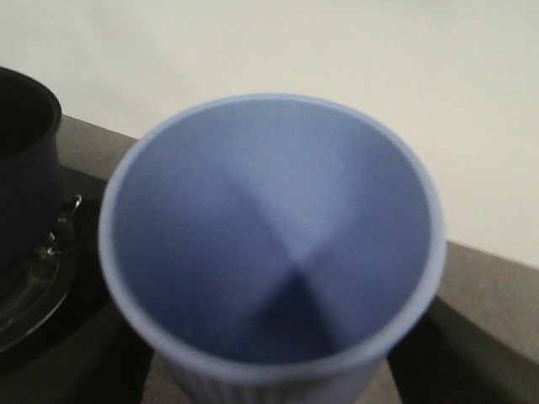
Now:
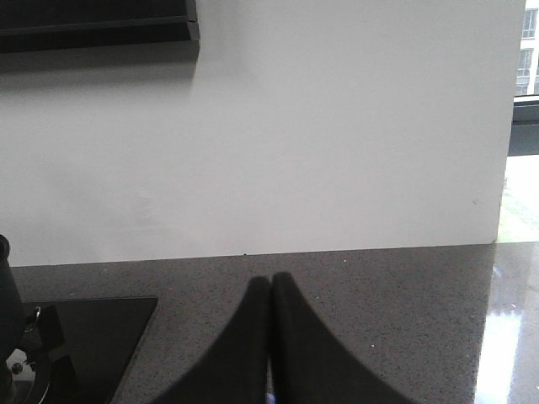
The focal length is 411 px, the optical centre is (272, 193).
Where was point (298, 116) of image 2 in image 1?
[470, 59]
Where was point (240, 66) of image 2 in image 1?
out of view
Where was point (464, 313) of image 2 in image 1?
out of view
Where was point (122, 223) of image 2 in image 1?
hidden
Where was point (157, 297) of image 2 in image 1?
hidden
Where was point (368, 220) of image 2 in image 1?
[487, 218]
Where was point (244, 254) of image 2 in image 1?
hidden
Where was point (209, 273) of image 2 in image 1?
hidden
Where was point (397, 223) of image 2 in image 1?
[521, 234]
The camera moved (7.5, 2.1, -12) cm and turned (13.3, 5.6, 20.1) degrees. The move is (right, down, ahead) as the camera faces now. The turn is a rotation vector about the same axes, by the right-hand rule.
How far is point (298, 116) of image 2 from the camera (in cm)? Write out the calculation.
Same point in image 1: (470, 59)
Lens distortion: small
Without the rotation = (470, 59) rotated by (-13.3, -5.6, -20.1) degrees = (377, 113)
Shift in x = 377 - 298 = 79 px
Pixels from centre = 377 - 272 = 105 px
Depth = (focal length × move right - pixels from centre × move ahead) / shift = (411 × 7.5 - 105 × (-12)) / 79 = (3082.5 - (-1260)) / 79 = 4342.5 / 79 = 55.0 cm
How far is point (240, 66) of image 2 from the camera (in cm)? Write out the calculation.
Same point in image 1: out of view, so can't triangulate
Depth ≈ 53.2 cm
